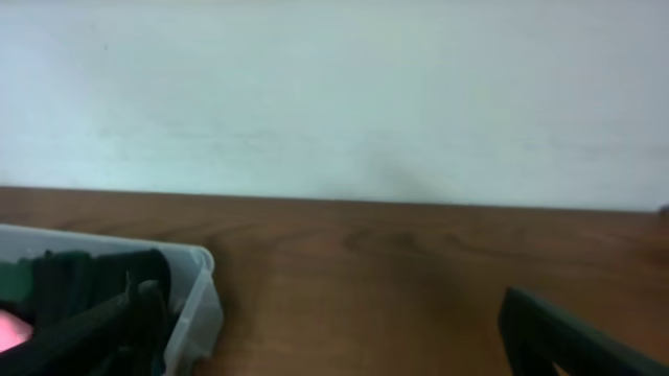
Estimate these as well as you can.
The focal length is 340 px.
Q: Point to the pale wall, then give the depth in cm.
A: <335, 94>, 50.0 centimetres
Q: Of pixel <141, 159> and pixel <632, 25>, which has the smaller depth? Tell me briefly.
A: Should be pixel <632, 25>.
Q: Guess how far pixel <113, 240> is from the lens. Tell me briefly.
A: Maybe 42.4 centimetres.
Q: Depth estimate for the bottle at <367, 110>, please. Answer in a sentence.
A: I can't spot any bottle.
